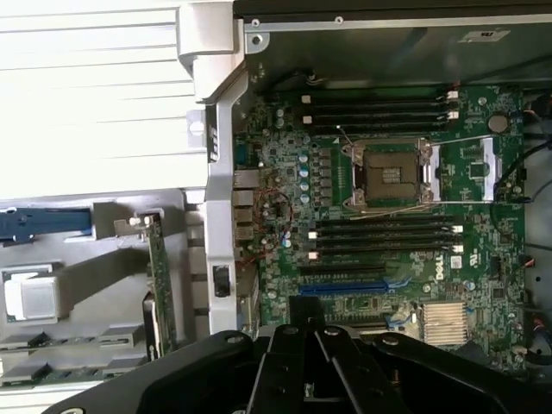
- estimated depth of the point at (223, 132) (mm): 222
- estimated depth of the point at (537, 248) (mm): 379
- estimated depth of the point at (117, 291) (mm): 367
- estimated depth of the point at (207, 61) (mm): 207
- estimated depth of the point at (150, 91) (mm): 367
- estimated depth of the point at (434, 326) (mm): 359
